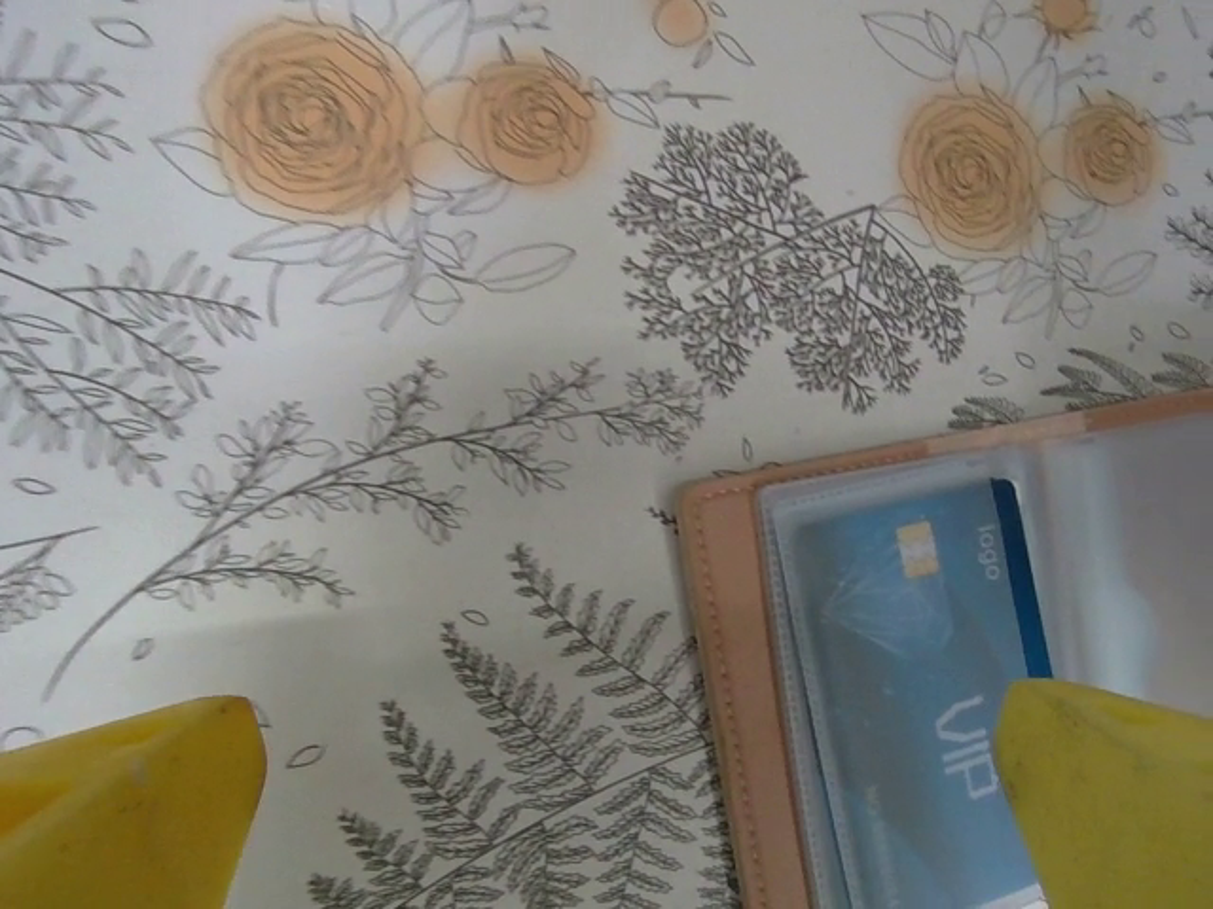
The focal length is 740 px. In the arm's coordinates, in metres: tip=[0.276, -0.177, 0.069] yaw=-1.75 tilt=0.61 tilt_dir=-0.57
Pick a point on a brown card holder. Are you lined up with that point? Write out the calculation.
Brown card holder: at (717, 510)
Where the gripper would land, going straight down: (556, 657)
Error right in the image ~ 0.033 m
Error up in the image ~ 0.028 m
Image right, in the arm's axes = (cos(yaw), sin(yaw)) = (cos(-1.75), sin(-1.75)) = (-0.178, -0.984)
Image up, in the arm's axes = (-sin(yaw), cos(yaw)) = (0.984, -0.178)
Move = error right * image right + error up * image up = 0.033 * (-0.178, -0.984) + 0.028 * (0.984, -0.178) = (0.022, -0.037) m
Goal = tip + move = (0.276, -0.177) + (0.022, -0.037) = (0.298, -0.214) m
Length of the move = sqrt(0.022**2 + (-0.037)**2) = 0.043 m
Lined up (within 0.02 m)? 0.043 >= 0.02, so no
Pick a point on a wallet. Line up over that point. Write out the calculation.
Wallet: at (874, 588)
Where the gripper would land, going straight down: (556, 657)
Error right in the image ~ 0.067 m
Error up in the image ~ 0.012 m
Image right, in the arm's axes = (cos(yaw), sin(yaw)) = (cos(-1.75), sin(-1.75)) = (-0.178, -0.984)
Image up, in the arm's axes = (-sin(yaw), cos(yaw)) = (0.984, -0.178)
Move = error right * image right + error up * image up = 0.067 * (-0.178, -0.984) + 0.012 * (0.984, -0.178) = (0.000, -0.068) m
Goal = tip + move = (0.276, -0.177) + (0.000, -0.068) = (0.276, -0.245) m
Length of the move = sqrt(0.000**2 + (-0.068)**2) = 0.068 m
Lined up already (within 0.02 m)? 0.068 >= 0.02, so no
